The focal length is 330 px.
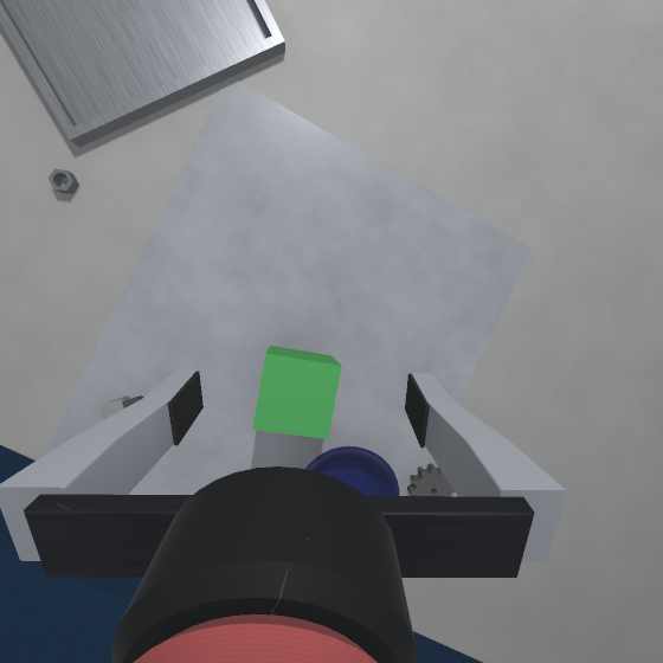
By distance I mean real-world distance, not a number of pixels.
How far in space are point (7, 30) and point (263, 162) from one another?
206 mm

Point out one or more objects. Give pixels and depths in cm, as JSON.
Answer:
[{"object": "cube", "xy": [297, 393], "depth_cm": 25.0}, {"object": "gear", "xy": [430, 483], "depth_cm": 32.0}, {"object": "nut", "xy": [57, 179], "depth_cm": 27.0}]

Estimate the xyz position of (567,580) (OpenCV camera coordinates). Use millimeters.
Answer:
(255, 269, 359)

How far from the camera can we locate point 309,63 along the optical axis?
0.293 meters

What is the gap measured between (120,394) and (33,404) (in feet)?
0.226

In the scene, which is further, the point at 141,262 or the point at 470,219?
the point at 470,219

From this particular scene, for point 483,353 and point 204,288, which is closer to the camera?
point 204,288

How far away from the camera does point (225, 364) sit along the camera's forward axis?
0.299 m

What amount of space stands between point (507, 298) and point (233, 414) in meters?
0.286

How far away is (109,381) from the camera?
0.287 meters

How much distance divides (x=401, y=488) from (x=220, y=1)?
0.463 meters

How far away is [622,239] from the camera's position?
1.122 feet

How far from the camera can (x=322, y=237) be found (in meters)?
0.303

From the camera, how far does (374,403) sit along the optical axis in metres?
0.319

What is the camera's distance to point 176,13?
27.4 cm

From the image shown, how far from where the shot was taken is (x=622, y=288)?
0.345 meters

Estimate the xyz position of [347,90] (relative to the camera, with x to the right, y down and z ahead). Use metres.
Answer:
(0.014, -0.216, 0.298)
